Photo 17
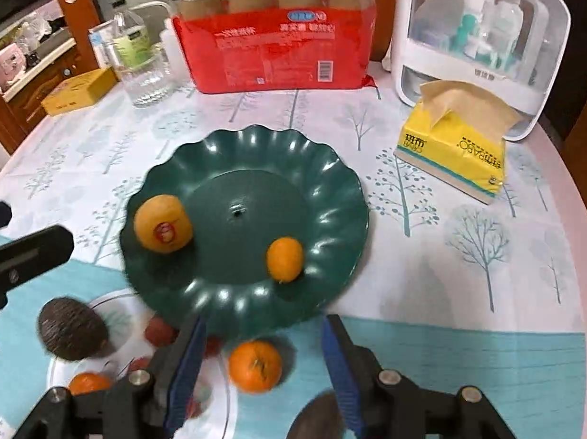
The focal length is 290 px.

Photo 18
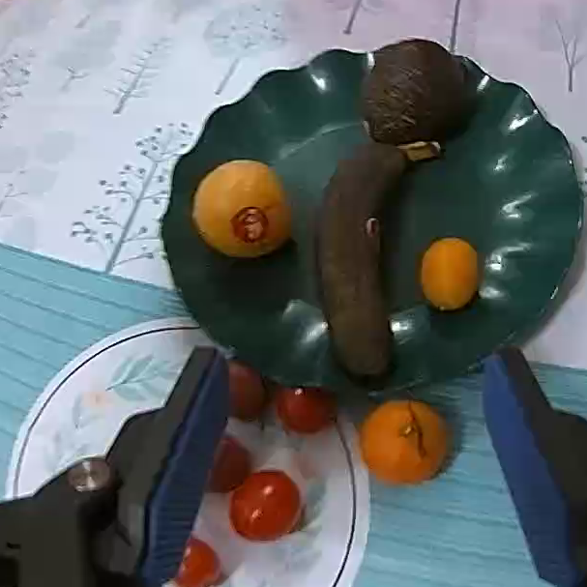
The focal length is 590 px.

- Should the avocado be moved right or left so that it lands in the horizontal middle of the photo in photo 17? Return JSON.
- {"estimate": "right"}
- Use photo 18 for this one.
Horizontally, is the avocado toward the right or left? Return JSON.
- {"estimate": "right"}
